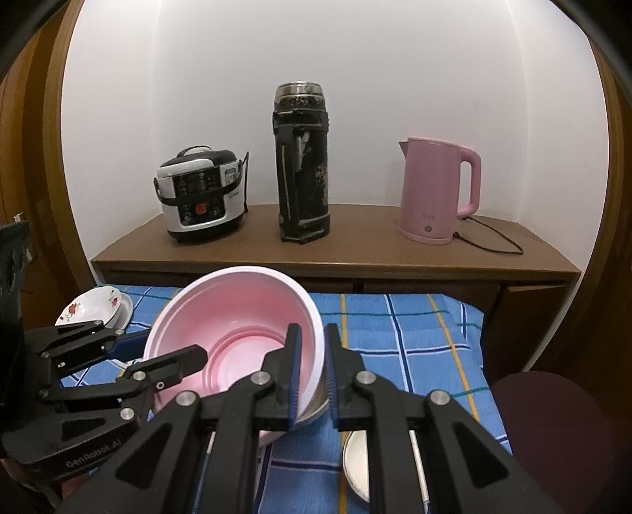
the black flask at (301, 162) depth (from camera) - 431 millimetres
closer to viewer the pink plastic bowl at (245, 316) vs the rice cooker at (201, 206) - the pink plastic bowl
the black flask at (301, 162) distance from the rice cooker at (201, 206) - 236 millimetres
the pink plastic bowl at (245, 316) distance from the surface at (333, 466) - 170 millimetres
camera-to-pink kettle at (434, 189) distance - 449 millimetres
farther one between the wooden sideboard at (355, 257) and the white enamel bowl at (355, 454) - the wooden sideboard
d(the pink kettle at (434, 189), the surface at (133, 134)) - 937 millimetres
